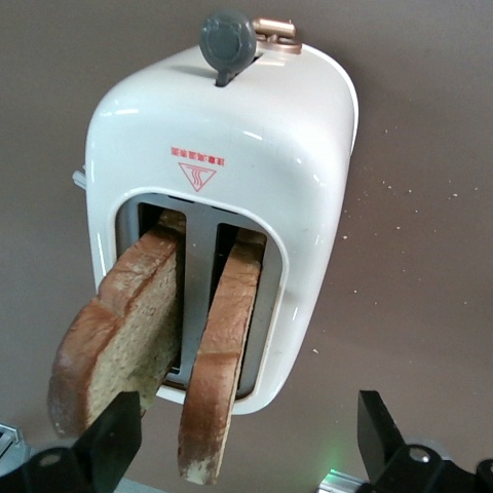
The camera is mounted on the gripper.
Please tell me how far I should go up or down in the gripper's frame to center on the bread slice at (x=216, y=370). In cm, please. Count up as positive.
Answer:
1.2
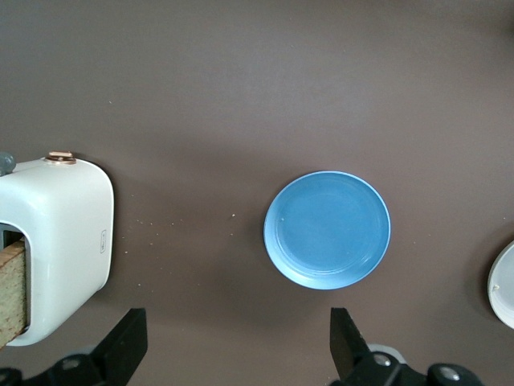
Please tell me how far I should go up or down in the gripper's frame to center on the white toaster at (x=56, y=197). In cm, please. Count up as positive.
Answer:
4.3
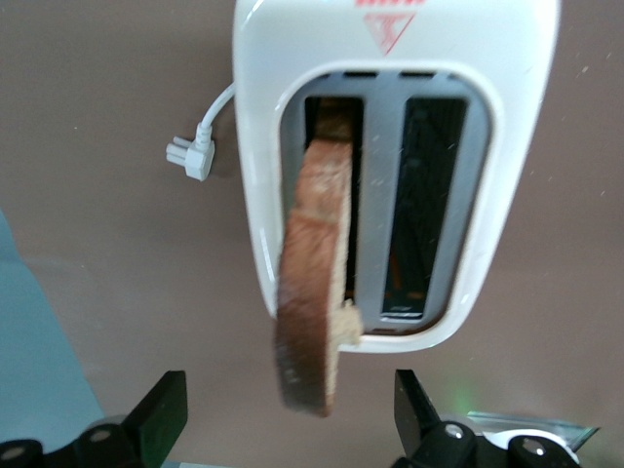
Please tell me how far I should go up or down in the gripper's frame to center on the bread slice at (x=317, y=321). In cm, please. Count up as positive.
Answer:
3.9
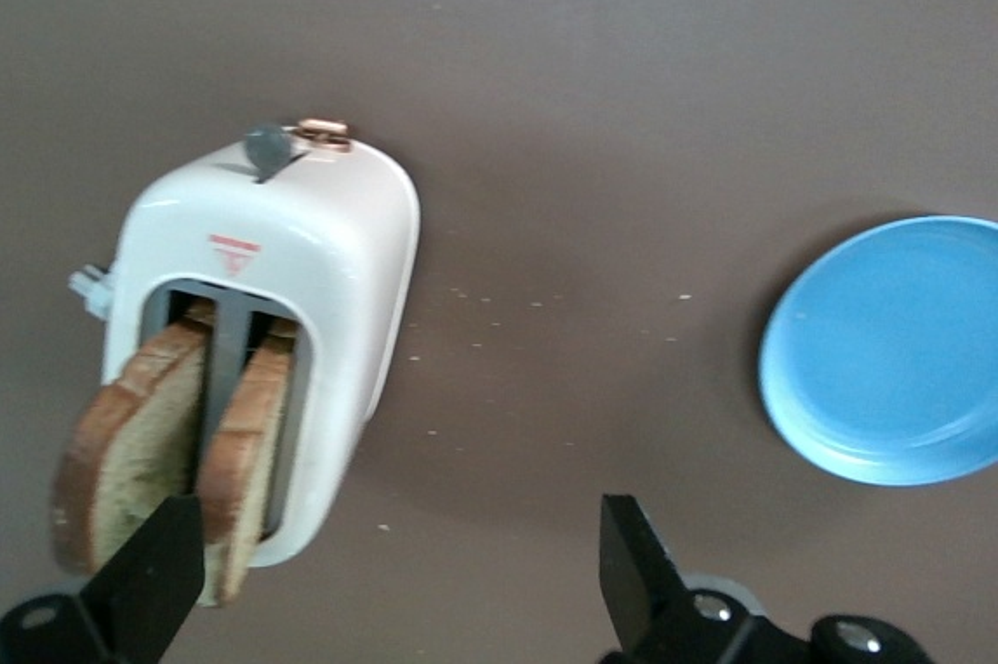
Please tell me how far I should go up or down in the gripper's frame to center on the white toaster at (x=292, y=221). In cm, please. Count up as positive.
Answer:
6.4
